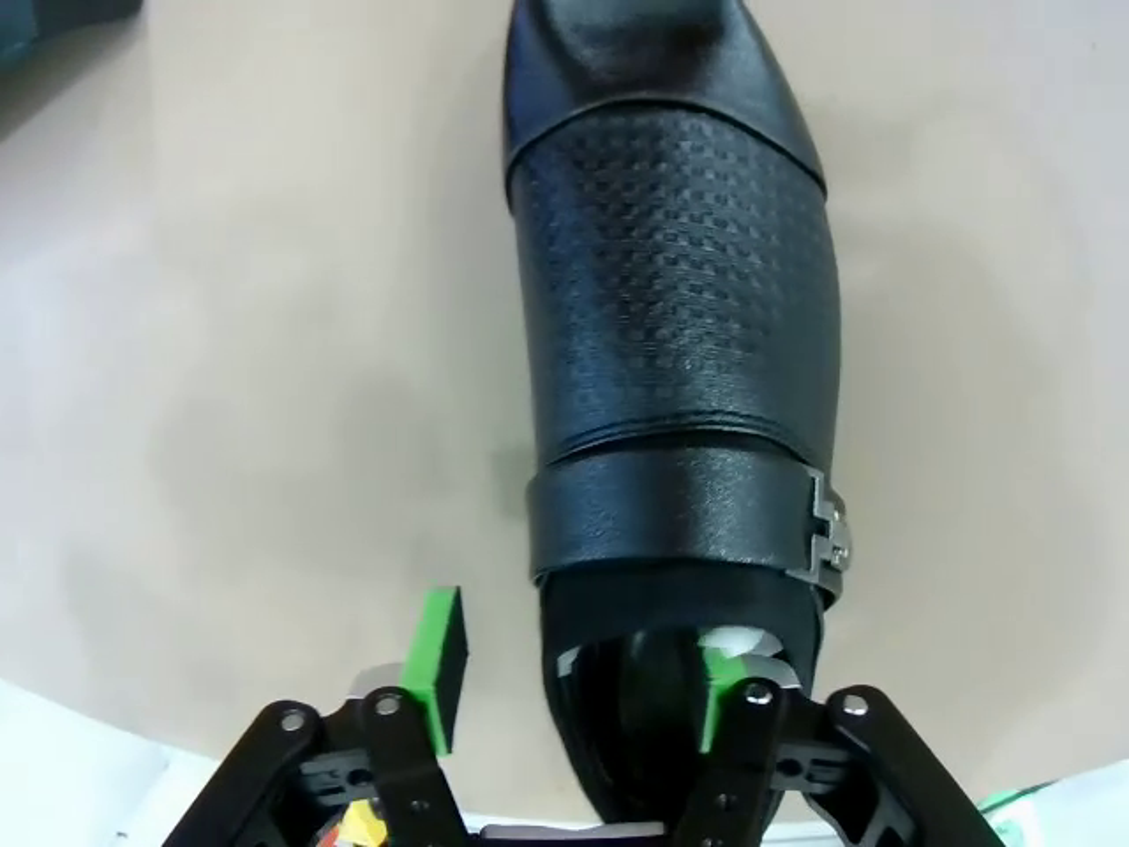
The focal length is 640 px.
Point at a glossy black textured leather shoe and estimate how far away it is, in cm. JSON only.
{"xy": [664, 175], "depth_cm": 13.2}
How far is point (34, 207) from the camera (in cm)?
22.2
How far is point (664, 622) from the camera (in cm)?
11.6
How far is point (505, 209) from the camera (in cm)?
19.0
